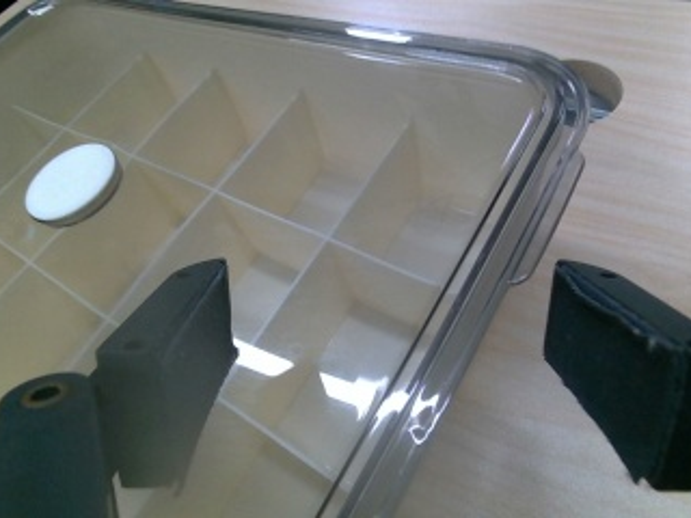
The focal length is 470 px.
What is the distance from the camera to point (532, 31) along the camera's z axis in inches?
10.63

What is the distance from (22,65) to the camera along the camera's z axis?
0.259m

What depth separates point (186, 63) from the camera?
24.5 centimetres

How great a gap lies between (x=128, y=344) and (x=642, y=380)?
78 mm

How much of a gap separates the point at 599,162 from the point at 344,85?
0.402 feet

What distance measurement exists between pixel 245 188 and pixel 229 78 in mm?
69

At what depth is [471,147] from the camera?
0.587 ft

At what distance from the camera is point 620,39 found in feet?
0.826

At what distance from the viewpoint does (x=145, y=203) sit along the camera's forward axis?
225 millimetres

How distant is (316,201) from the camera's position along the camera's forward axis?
0.766ft

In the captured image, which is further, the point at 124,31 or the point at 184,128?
the point at 124,31

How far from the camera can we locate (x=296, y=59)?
19.8 cm

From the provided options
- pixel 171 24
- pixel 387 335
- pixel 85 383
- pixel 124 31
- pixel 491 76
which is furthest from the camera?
pixel 124 31

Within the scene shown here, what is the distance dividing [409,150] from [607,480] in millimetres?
136

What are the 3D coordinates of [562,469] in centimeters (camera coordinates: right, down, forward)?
(7.2, 7.0, 15.4)

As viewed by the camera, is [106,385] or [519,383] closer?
[106,385]

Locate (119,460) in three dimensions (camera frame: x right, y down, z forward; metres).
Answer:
(-0.034, 0.031, 0.071)

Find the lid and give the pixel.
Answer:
(247,139)
